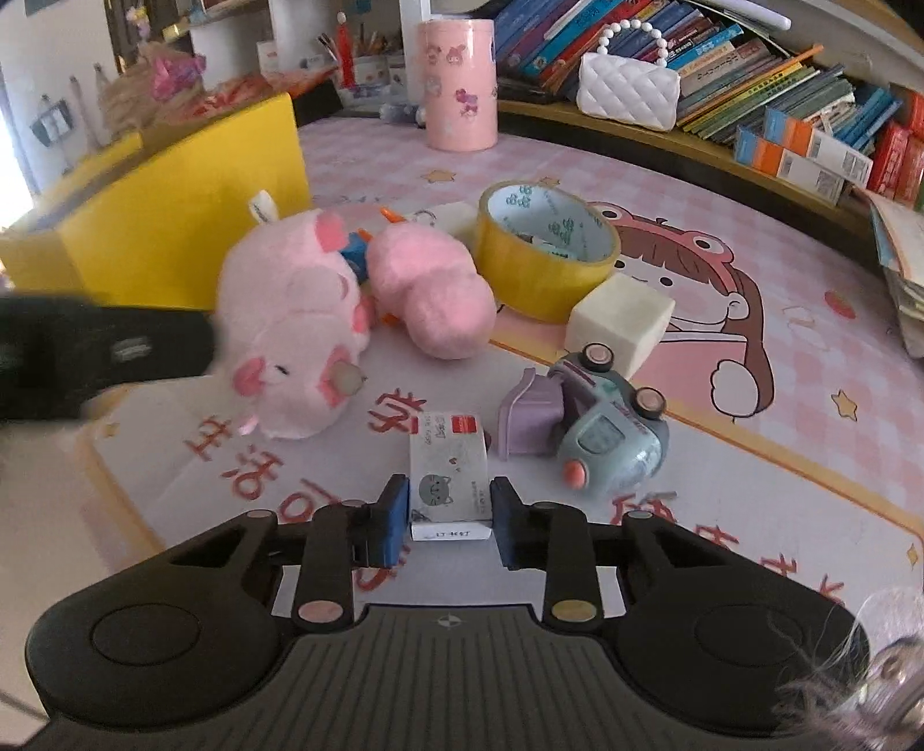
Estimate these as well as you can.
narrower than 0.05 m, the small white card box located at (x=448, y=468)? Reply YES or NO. YES.
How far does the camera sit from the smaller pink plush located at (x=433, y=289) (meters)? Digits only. 0.198
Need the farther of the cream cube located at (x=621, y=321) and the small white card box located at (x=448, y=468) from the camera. cream cube
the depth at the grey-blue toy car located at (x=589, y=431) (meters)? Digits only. 0.153
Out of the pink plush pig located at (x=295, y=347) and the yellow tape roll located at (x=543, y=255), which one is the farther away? yellow tape roll
